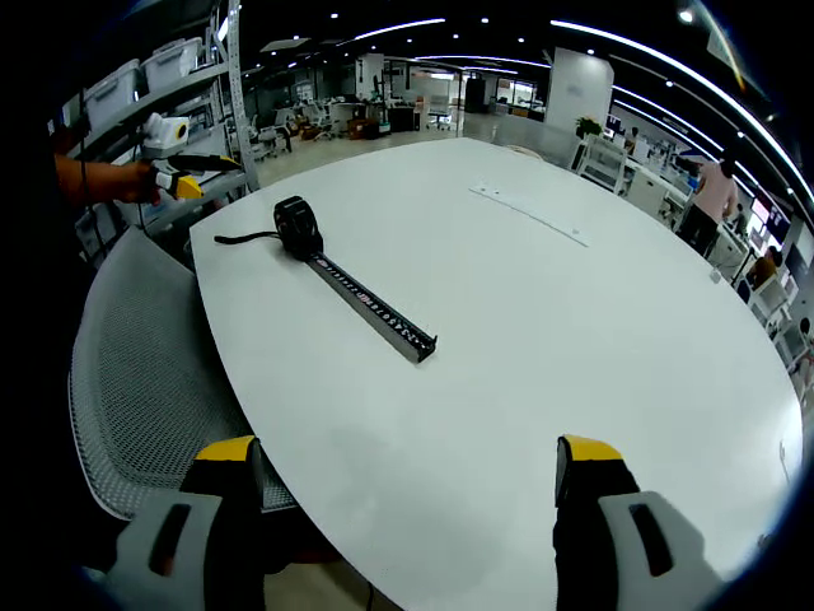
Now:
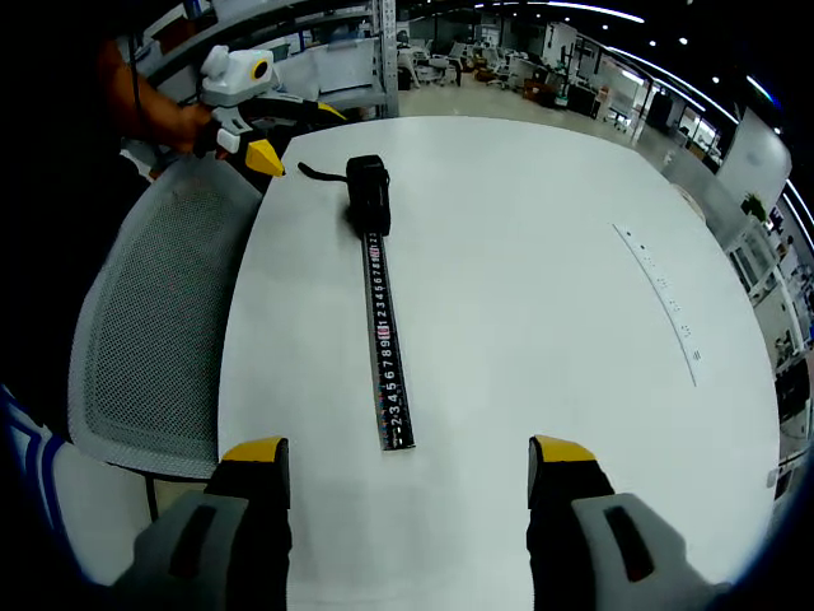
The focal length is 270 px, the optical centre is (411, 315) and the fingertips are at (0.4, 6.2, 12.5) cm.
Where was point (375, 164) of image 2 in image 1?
[297, 201]
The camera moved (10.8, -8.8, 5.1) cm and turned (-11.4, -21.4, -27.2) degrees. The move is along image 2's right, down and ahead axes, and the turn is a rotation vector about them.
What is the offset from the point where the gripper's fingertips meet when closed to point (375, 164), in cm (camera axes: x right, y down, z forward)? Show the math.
Same point in image 1: (297, 201)
Lens distortion: large, but it has little effect on this depth
Corrected for the turn = (297, 201) rotated by (11.4, 21.4, 27.2) degrees = (475, 120)
Disparity in x = 475 - 375 = 100 px
Pixels from centre = 475 - 411 = 64 px
Depth = (focal length * move right - pixels from centre * move ahead) / disparity = (270 * 10.8 - 64 * 5.1) / 100 = (2916 - 326.4) / 100 = 2589.6 / 100 = 25.9 cm
Right of the camera ≈ -3.8 cm
Down from the camera ≈ -16.3 cm
From the fingertips = (right, down, depth) - fingertips = (-3.8, -16.3, 25.9) - (0.4, 6.2, 12.5) = (-4.2, -22.5, 13.4) cm
Between the fingers? no
